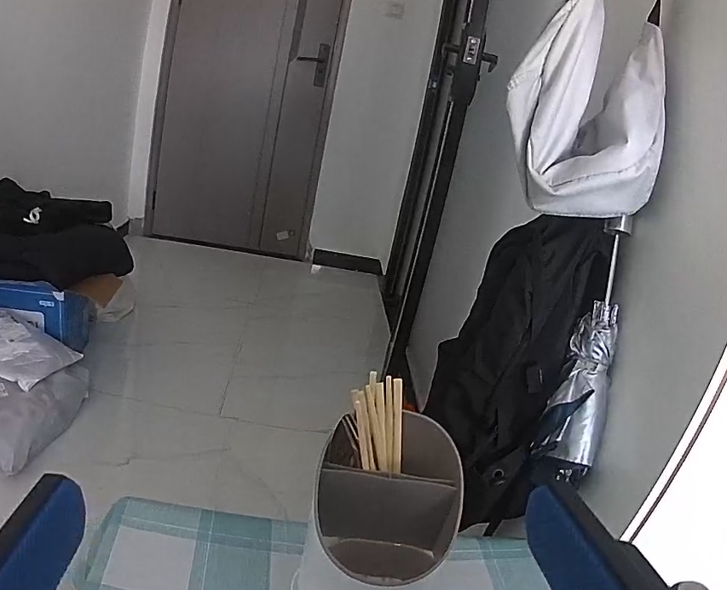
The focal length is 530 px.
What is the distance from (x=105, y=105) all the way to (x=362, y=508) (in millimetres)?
2100

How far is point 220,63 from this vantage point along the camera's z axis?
91.29 inches

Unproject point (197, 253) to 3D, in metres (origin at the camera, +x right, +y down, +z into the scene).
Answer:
(-0.807, -0.212, 2.478)

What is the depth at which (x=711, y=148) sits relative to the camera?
0.460 metres

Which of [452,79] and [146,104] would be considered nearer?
[452,79]

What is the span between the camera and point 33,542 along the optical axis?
0.234 ft

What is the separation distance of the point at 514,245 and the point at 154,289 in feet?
5.348

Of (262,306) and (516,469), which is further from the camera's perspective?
(262,306)

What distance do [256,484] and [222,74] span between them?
78.66 inches

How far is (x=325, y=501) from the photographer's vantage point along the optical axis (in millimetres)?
368

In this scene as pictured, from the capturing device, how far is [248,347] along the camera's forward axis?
5.598 ft

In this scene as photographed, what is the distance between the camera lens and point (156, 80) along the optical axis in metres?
2.274

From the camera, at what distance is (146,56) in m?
2.206

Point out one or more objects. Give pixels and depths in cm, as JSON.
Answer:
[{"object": "black bag", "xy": [524, 353], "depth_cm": 60.7}, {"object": "white bag", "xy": [592, 115], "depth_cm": 59.4}, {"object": "folded silver umbrella", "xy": [588, 387], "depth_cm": 56.6}, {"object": "blue box", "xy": [30, 306], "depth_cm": 116.8}]

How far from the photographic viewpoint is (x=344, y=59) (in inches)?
92.51

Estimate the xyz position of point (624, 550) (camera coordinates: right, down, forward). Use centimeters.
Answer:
(4.9, 4.4, 7.8)

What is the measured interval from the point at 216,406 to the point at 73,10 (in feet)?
4.612

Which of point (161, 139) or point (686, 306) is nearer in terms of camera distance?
point (686, 306)
